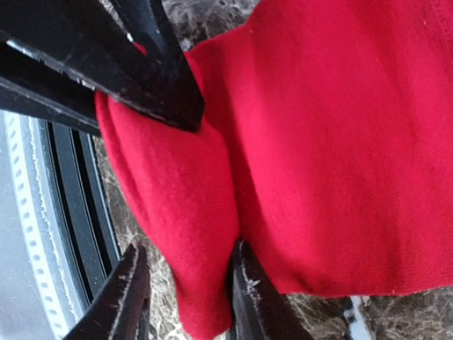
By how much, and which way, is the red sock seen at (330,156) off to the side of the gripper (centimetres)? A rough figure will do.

3 centimetres to the right

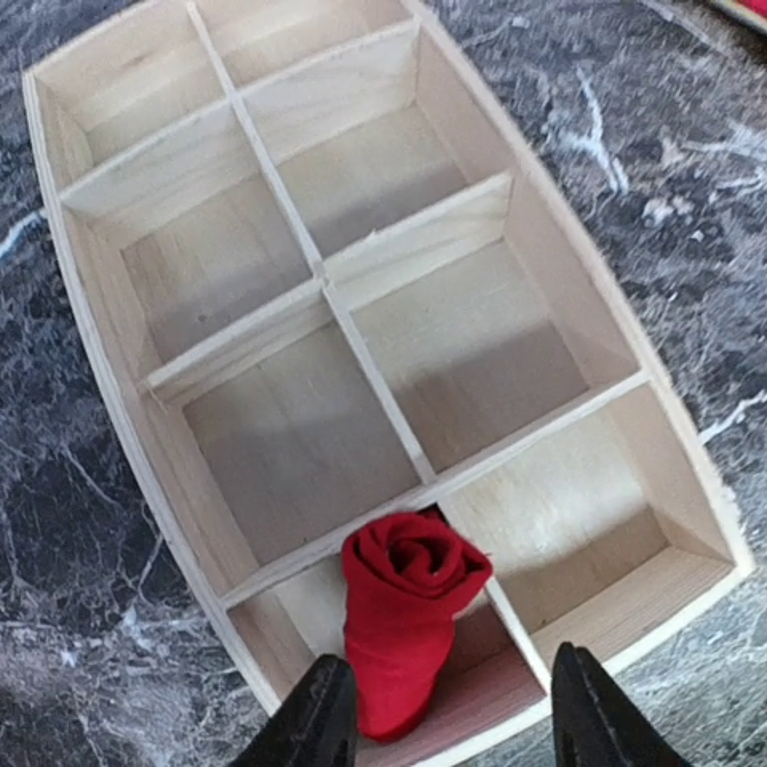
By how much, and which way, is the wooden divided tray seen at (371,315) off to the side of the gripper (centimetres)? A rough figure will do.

3 centimetres to the left

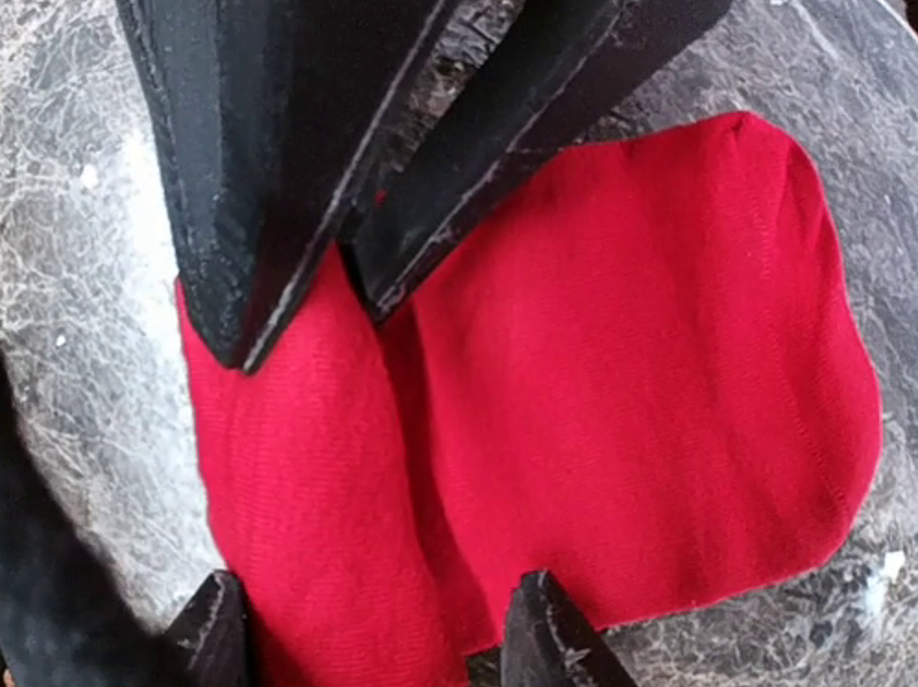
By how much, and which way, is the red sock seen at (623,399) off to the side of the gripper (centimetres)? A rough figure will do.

4 centimetres to the right

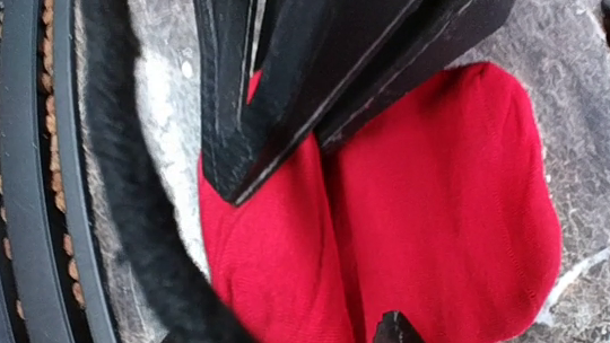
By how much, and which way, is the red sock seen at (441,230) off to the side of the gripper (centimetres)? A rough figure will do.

4 centimetres to the right

